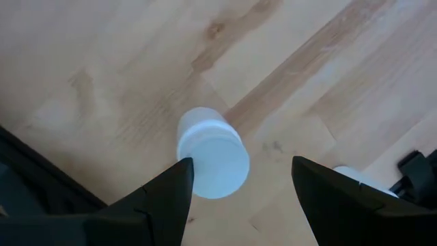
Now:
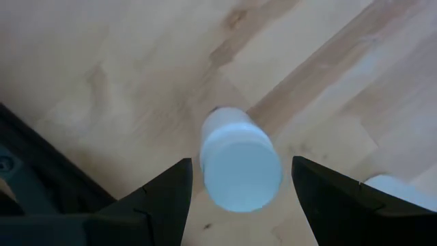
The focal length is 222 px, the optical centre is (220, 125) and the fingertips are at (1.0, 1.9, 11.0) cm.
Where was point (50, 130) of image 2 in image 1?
[31, 135]
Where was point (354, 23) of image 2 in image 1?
[318, 36]
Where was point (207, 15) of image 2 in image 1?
[188, 25]
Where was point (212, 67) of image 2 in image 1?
[194, 73]
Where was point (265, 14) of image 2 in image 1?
[242, 26]
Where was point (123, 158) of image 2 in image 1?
[108, 160]
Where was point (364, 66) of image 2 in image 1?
[326, 73]
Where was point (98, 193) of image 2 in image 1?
[85, 195]
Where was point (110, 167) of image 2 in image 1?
[95, 170]
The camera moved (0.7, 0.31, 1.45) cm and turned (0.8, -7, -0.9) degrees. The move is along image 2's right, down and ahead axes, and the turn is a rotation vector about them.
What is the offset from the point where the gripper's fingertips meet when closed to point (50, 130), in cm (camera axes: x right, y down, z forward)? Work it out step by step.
Match in image 1: (31, 135)
Lens distortion: small
With the camera's turn undone = (31, 135) rotated by (-0.8, 7, 0.9) degrees = (73, 135)
Parallax in x = 73 - 50 = 23 px
Pixels from centre = 73 - 220 = -147 px
Depth = (focal length × move right - pixels from centre × move ahead) / parallax = (222 × 0.7 - (-147) × 1.45) / 23 = (155.4 - (-213.15)) / 23 = 368.55 / 23 = 16.0 cm
Right of the camera ≈ -12.4 cm
Down from the camera ≈ 0.4 cm
From the fingertips = (right, down, depth) - fingertips = (-12.4, 0.4, 16.0) - (1.0, 1.9, 11.0) = (-13.4, -1.5, 5.0) cm
If I closed now, would that point be between the fingertips? no
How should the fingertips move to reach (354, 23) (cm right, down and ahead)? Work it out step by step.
Match in image 1: (318, 36)
Lens distortion: small
With the camera's turn undone = (318, 36) rotated by (-0.8, 7, 0.9) degrees = (353, 36)
Parallax in y = 36 - 23 = 13 px
Pixels from centre = 36 - 125 = -89 px
Depth = (focal length × move down - pixels from centre × move ahead) / parallax = (222 × 0.31 - (-89) × 1.45) / 13 = (68.82 - (-129.05)) / 13 = 197.87 / 13 = 15.2 cm
Right of the camera ≈ 9.3 cm
Down from the camera ≈ -7.1 cm
From the fingertips = (right, down, depth) - fingertips = (9.3, -7.1, 15.2) - (1.0, 1.9, 11.0) = (8.3, -9.0, 4.2) cm
If I closed now, would that point be between the fingertips? no
